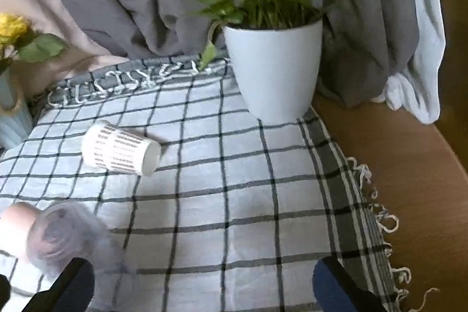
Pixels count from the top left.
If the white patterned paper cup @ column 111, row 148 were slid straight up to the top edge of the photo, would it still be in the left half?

yes

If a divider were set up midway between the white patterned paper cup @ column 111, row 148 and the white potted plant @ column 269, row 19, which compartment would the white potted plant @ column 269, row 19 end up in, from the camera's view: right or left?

right

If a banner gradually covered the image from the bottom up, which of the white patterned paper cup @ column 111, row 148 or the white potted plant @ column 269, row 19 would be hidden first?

the white patterned paper cup

